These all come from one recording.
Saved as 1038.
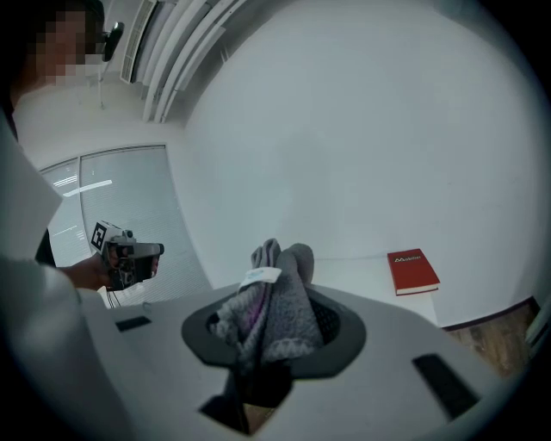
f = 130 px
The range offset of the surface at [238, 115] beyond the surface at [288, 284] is 74 cm.
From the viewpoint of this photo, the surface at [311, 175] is 67 cm away.
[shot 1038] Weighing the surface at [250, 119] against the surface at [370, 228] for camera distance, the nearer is the surface at [370, 228].
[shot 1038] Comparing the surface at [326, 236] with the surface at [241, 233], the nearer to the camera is the surface at [326, 236].
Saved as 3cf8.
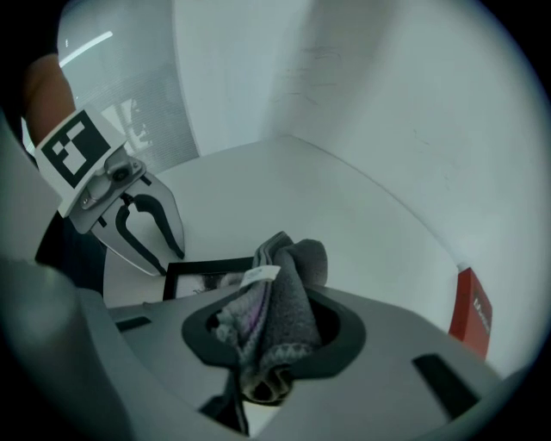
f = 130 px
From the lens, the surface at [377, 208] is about 23 cm away.
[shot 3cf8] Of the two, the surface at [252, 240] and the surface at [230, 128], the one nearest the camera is the surface at [252, 240].
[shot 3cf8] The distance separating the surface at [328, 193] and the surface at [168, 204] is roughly 26 cm.
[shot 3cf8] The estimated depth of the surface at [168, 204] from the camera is 14 cm.
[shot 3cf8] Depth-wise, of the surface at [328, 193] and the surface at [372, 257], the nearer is the surface at [372, 257].
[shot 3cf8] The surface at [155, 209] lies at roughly 13 cm from the camera.
